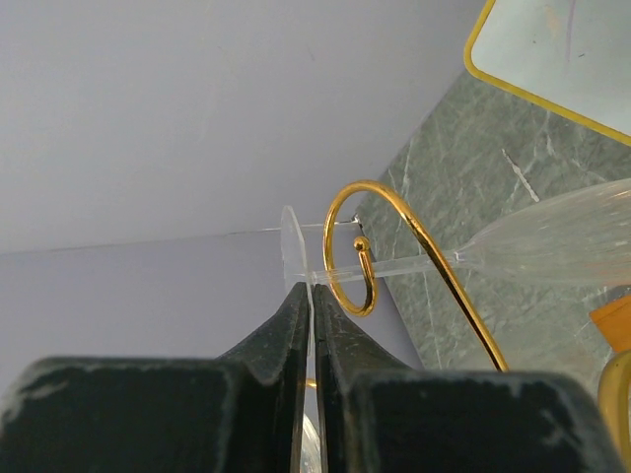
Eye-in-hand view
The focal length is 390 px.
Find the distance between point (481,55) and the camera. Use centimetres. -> 31.1
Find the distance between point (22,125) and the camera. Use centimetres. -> 35.3
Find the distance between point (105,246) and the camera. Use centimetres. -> 53.3
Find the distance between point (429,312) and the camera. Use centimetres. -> 56.6
